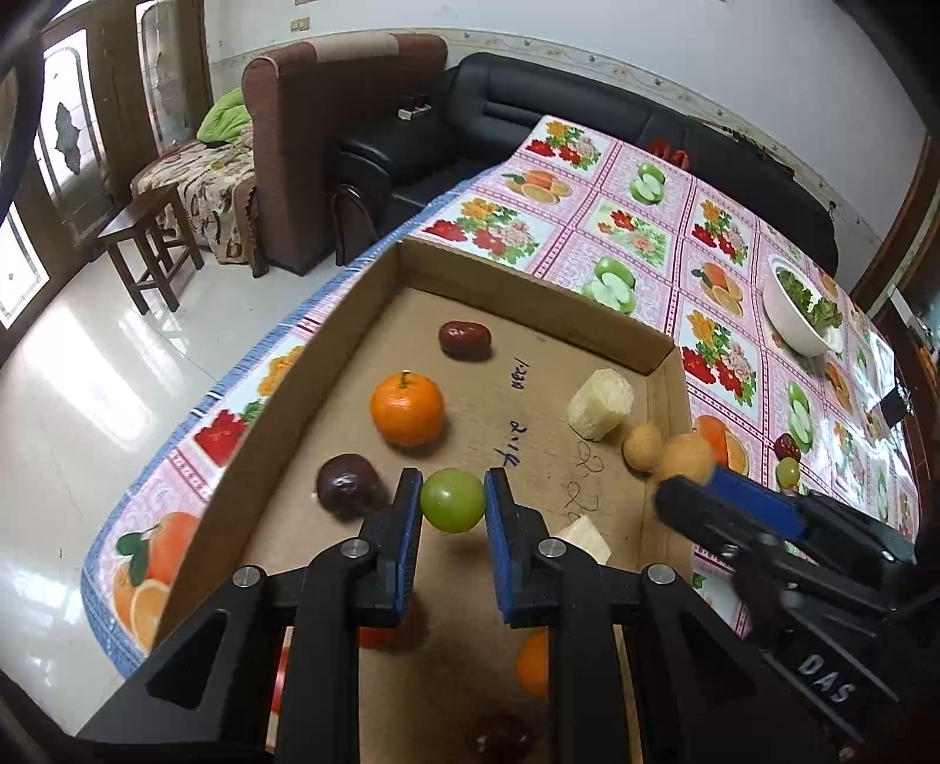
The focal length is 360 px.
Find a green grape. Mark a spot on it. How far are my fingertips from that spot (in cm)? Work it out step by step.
Where the fingertips would meet: pixel (451, 480), depth ≈ 13.1 cm
Green grape: pixel (452, 494), depth ≈ 10.9 cm
Ahead = object depth - fingertip depth = 10.9 - 13.1 = -2.2 cm
Right of the fingertips ≈ 0.0 cm
Down from the fingertips ≈ -0.1 cm
Distance = √(ahead² + right² + down²) = √((-2.2)² + 0.0² + (-0.1)²) = 2.2 cm
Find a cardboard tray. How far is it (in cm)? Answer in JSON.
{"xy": [262, 515], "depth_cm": 15.2}
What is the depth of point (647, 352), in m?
0.22
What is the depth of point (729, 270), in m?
0.35
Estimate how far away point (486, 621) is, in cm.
13.8
